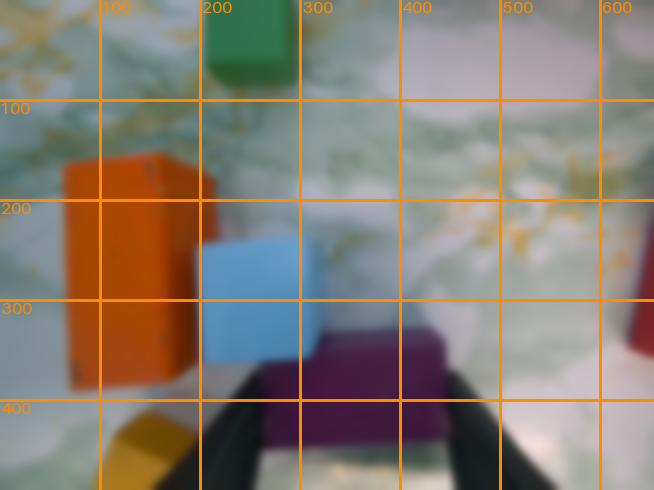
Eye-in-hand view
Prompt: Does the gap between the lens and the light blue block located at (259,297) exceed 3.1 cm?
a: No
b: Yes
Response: b

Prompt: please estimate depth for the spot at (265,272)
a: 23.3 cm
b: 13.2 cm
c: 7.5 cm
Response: c

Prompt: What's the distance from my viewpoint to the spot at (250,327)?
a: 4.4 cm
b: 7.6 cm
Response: b

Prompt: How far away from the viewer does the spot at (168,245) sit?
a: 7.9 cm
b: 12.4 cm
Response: a

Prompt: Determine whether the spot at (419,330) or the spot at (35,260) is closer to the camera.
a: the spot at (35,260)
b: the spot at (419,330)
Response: b

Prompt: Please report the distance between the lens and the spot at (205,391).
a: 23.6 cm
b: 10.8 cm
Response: b

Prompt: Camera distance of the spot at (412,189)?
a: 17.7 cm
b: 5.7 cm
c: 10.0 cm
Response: c

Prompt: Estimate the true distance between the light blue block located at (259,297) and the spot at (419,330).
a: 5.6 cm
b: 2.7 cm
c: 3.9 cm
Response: a

